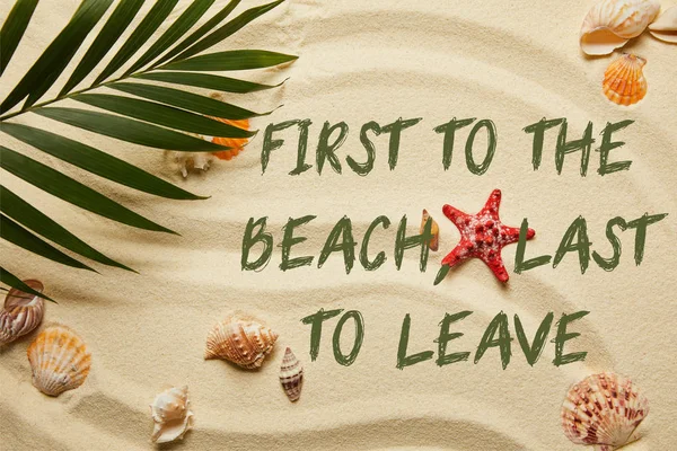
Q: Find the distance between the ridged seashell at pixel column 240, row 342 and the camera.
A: Approximately 932mm
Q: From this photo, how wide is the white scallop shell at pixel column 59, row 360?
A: Approximately 54mm
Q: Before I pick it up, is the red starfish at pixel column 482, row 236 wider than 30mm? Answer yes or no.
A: Yes
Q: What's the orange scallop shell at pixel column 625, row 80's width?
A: Approximately 38mm
